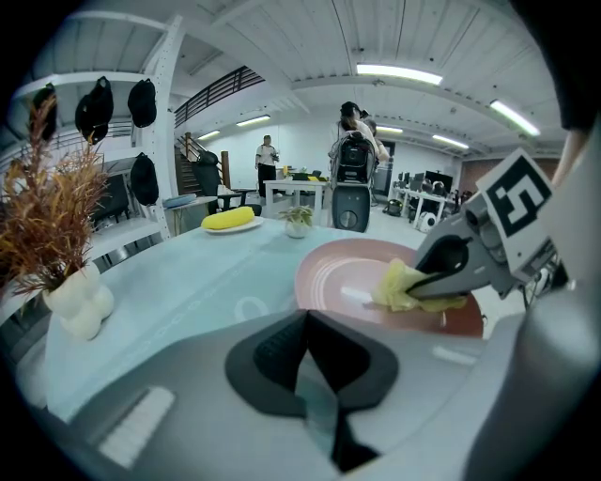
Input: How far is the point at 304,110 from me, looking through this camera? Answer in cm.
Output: I'd say 302.3 cm.
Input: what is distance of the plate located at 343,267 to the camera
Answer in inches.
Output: The plate located at 343,267 sits about 9.2 in away.
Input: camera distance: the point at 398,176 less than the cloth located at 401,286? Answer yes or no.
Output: No.
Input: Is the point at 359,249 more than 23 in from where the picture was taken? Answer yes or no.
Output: No.
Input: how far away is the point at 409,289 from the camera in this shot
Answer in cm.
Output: Somewhere near 15.1 cm.
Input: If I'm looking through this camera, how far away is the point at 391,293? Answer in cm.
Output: 14.9 cm, roughly.
